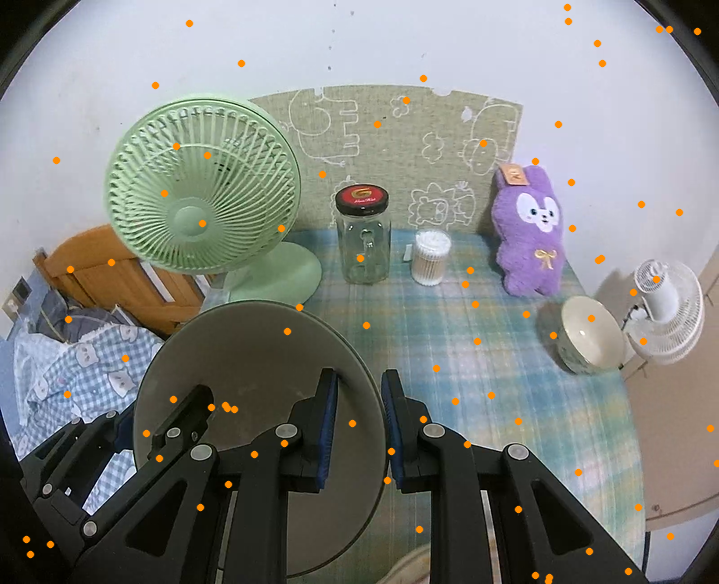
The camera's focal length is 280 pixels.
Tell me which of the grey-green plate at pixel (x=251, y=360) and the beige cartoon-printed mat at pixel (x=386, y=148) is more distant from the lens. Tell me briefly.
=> The farther one is the beige cartoon-printed mat.
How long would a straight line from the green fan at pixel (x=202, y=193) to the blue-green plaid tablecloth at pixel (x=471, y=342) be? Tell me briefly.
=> Around 0.366m, point to point.
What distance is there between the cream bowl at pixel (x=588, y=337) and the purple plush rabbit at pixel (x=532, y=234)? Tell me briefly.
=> Somewhere around 0.186m.
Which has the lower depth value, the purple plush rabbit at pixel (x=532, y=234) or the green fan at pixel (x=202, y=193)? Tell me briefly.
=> Looks like the green fan.
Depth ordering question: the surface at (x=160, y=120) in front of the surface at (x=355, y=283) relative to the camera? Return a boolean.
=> true
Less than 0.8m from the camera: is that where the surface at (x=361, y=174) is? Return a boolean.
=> true
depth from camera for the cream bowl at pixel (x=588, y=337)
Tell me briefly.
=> It's 0.316m away.
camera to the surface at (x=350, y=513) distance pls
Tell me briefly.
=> It's roughly 0.091m from the lens.
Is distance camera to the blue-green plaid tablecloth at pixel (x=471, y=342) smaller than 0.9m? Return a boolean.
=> true
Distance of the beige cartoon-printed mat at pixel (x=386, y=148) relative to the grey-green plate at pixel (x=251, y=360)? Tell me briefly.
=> Close to 0.389m.
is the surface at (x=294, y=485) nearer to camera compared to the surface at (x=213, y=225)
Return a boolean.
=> true
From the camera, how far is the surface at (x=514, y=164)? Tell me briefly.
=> Roughly 0.371m from the viewpoint.
